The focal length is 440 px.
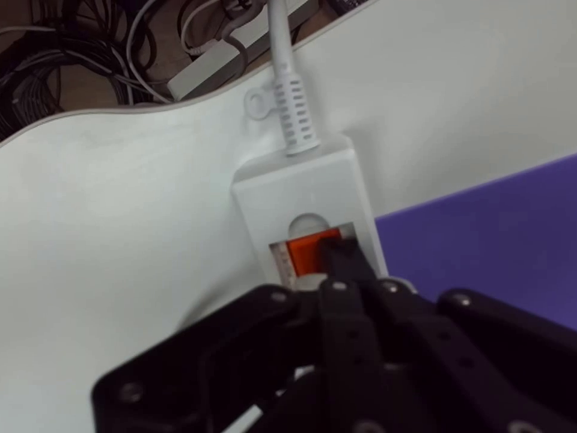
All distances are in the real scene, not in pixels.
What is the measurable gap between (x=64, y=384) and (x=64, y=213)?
0.10 meters

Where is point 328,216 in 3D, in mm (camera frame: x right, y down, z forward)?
(14, 0, 159)

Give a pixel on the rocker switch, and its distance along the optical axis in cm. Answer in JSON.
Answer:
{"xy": [305, 252], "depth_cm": 16.5}

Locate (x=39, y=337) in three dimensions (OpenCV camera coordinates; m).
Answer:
(-0.128, 0.062, 0.219)

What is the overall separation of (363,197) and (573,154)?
103 millimetres

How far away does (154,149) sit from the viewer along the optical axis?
0.19 metres

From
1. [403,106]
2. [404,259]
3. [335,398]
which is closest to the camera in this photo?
[335,398]

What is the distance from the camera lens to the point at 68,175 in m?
0.19

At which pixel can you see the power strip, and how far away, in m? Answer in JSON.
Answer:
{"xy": [303, 196], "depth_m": 0.156}

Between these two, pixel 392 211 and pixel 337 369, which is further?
pixel 392 211

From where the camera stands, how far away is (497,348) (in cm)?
11.4

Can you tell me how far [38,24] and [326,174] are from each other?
0.90 metres

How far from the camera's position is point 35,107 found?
33.98 inches

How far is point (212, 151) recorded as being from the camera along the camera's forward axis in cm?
19.0

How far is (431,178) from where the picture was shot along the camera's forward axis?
19.8 cm

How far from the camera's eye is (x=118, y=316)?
21.5cm

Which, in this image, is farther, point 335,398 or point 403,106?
point 403,106

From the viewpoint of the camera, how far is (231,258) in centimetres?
20.6

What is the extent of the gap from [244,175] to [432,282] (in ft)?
0.35
